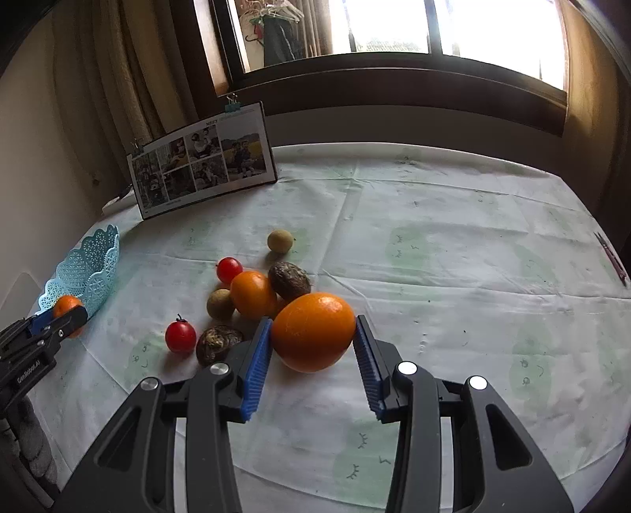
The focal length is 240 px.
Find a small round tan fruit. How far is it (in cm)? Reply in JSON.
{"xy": [279, 241], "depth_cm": 24.5}
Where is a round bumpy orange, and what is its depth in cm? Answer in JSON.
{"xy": [312, 334], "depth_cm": 9.9}
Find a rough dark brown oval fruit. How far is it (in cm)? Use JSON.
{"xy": [290, 282], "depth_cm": 18.3}
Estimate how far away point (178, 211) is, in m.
0.391
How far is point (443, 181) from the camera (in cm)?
30.9
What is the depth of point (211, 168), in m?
0.374
